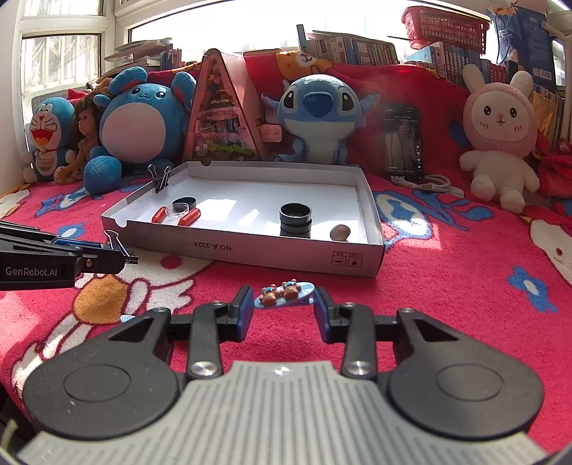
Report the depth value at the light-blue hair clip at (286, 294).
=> Somewhere near 5.8 inches.
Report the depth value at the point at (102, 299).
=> Somewhere near 7.5 inches.
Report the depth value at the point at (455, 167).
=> Somewhere near 17.7 inches.
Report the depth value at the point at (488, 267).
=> Somewhere near 8.8 inches.
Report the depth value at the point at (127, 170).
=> Somewhere near 19.5 inches.
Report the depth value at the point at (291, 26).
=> Somewhere near 24.5 inches.
